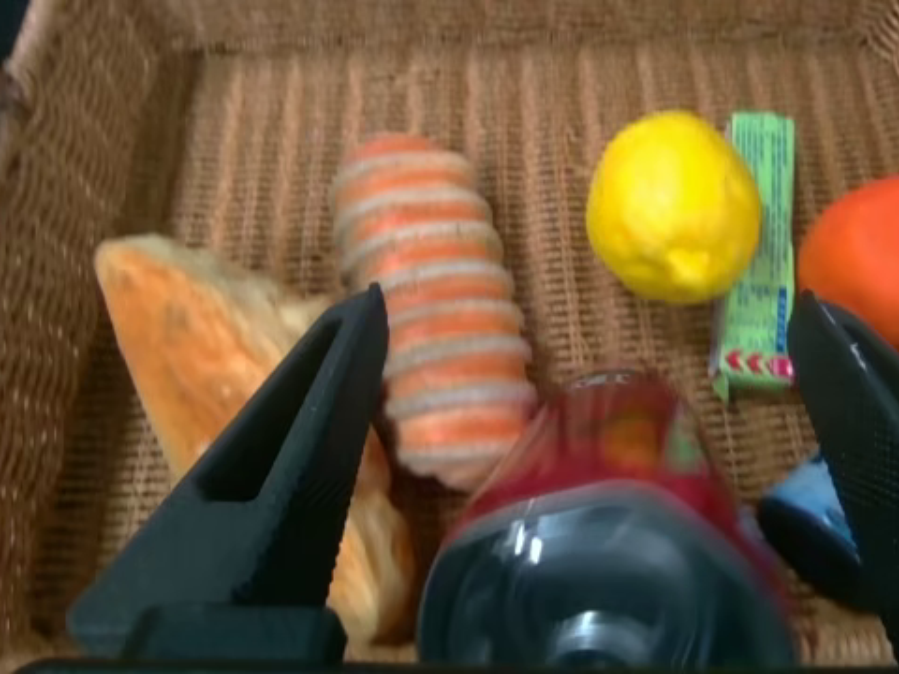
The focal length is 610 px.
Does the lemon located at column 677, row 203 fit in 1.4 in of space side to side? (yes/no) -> No.
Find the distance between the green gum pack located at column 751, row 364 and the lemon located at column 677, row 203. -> Looks like 2.8 in.
